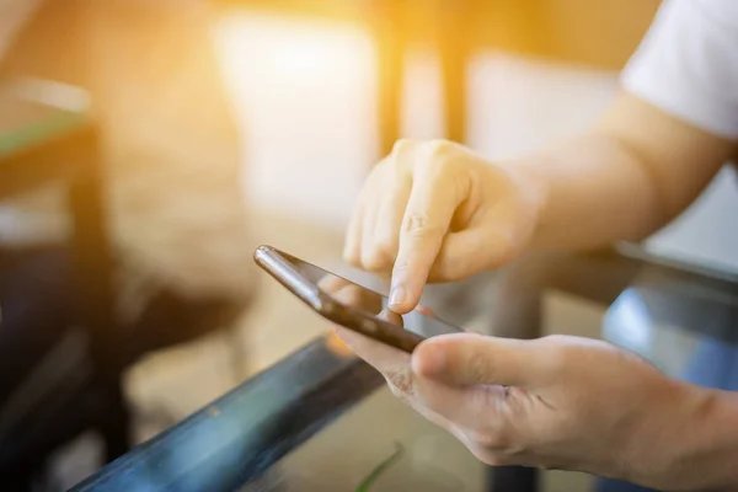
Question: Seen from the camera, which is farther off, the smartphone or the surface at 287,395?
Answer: The surface at 287,395

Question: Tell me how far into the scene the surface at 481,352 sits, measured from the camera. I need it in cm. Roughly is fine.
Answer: 56 cm

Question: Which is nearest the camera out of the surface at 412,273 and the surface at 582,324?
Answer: The surface at 412,273

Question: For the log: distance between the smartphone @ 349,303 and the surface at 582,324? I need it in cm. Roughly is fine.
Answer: 26 cm

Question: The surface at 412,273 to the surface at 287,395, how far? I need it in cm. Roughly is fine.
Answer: 11 cm

